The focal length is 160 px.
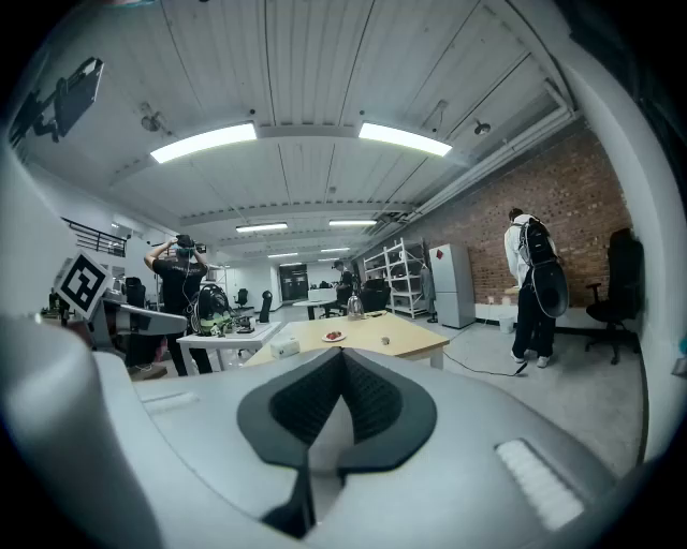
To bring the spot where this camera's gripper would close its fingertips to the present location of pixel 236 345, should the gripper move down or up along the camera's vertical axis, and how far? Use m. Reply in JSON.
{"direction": "down", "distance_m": 0.501}

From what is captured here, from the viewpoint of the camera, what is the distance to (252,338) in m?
1.03

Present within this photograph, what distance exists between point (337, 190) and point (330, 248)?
101.43 inches

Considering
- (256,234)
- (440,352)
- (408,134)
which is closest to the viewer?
(440,352)

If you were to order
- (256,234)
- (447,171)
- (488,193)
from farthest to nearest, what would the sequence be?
(256,234) → (447,171) → (488,193)

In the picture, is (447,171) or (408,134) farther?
(447,171)

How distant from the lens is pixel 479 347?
1.67 metres

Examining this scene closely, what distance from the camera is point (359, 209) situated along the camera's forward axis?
3499mm

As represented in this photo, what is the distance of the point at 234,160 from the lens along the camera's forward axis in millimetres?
1733

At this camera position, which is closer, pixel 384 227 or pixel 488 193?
pixel 488 193

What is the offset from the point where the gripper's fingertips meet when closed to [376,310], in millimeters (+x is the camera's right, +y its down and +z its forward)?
(445, 520, 2064)

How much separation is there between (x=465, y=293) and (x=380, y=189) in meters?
2.57

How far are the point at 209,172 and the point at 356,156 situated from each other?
221.0 centimetres

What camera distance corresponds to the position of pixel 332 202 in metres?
3.39

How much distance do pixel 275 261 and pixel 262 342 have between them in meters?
4.73

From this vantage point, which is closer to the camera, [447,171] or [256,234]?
[447,171]

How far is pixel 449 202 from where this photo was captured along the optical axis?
2.93 m

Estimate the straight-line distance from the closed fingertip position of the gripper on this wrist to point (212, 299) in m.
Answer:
1.52

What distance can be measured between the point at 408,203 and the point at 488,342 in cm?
340.2

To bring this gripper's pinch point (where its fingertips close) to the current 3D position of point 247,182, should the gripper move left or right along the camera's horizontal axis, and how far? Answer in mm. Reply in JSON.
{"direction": "left", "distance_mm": 1602}

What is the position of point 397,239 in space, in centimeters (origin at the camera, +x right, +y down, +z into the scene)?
(169.6, -93.2, 498.2)

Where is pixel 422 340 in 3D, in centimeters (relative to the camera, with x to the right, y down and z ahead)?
(39.4, 36.3, 73.6)

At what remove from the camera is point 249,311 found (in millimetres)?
4937

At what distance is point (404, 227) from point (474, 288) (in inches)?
105.70

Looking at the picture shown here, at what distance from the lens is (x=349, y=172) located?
2.46 m

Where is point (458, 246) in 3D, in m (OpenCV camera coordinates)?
(2.062, -0.411, 2.561)

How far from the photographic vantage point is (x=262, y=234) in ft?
15.07
